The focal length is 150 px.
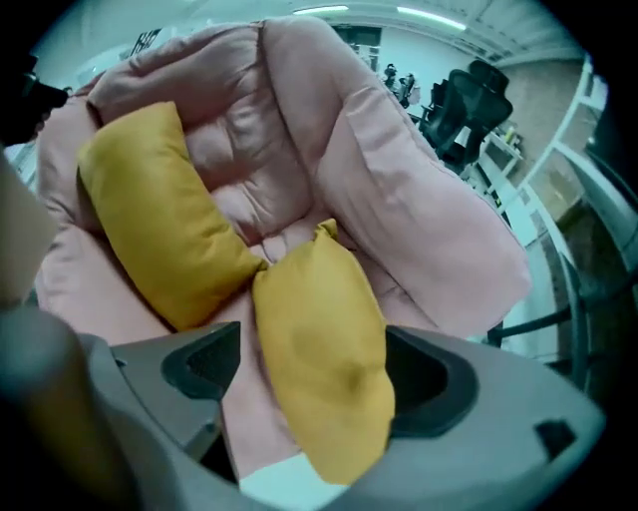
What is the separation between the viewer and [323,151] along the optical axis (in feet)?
0.865

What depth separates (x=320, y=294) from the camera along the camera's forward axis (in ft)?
0.502

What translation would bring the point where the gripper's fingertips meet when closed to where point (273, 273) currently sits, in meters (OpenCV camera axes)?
(-0.045, -0.027, 0.092)

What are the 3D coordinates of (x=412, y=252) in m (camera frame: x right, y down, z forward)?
(0.130, -0.004, 0.174)

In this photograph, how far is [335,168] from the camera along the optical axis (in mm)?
235

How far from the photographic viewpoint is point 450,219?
0.135m

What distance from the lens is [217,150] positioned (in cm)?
23.1

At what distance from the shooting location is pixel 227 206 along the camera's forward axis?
280 millimetres

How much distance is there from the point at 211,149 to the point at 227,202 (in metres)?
0.113

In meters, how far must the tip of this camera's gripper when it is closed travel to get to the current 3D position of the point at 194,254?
0.166

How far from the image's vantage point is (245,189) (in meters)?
0.286

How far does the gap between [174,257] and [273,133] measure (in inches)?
11.12

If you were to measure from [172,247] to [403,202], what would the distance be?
0.290 metres

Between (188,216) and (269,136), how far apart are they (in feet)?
0.713

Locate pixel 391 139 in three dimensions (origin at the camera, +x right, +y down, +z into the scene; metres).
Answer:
(0.114, -0.167, 0.171)

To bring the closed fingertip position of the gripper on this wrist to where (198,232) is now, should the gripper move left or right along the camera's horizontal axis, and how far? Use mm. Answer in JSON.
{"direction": "left", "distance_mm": 144}

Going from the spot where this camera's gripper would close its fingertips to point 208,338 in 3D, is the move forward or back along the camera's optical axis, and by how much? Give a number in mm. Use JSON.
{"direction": "back", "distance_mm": 52}

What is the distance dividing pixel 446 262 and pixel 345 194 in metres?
0.176

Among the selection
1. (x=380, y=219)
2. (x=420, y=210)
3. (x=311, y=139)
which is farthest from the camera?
(x=311, y=139)

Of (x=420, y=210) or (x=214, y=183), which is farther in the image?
(x=214, y=183)

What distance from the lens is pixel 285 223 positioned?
0.318 m

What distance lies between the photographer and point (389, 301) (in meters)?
0.214

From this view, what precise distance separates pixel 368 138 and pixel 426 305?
0.259m

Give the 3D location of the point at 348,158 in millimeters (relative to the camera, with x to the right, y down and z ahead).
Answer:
(57, -151, 208)

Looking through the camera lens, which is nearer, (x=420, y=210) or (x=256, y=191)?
(x=420, y=210)

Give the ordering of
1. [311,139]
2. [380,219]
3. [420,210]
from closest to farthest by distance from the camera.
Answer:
1. [420,210]
2. [380,219]
3. [311,139]
